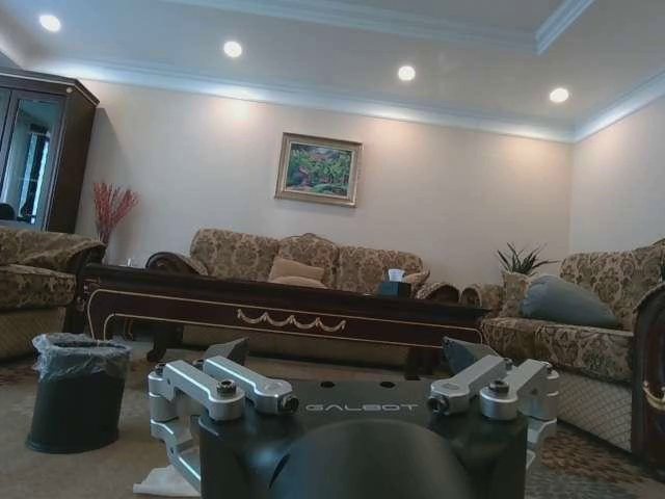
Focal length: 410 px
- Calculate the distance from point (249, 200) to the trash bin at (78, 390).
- ~302 centimetres
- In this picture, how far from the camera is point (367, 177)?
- ~408 centimetres
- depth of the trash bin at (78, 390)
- ~109 centimetres
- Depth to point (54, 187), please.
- ~345 centimetres
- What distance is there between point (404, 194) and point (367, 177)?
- ~42 centimetres
